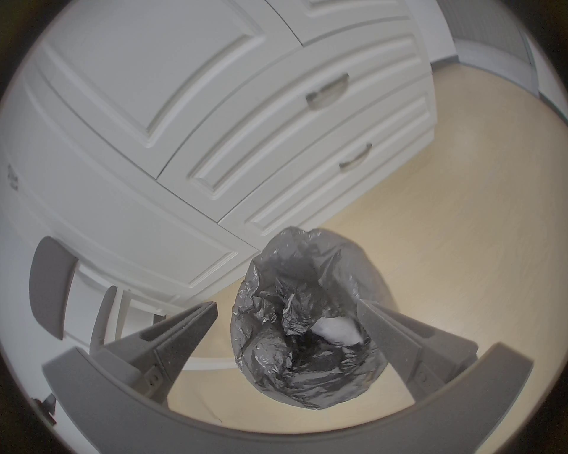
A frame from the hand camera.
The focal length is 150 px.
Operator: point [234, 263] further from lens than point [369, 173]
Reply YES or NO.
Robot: YES
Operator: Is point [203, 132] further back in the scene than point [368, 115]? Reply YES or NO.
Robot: NO
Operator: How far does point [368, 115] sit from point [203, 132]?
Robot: 37.1 centimeters
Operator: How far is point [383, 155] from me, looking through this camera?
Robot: 38.4 centimeters
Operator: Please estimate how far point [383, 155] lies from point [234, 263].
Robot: 60.0 centimeters
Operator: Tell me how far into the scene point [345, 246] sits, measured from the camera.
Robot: 18.9 centimeters
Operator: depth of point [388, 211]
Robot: 40.6 centimeters
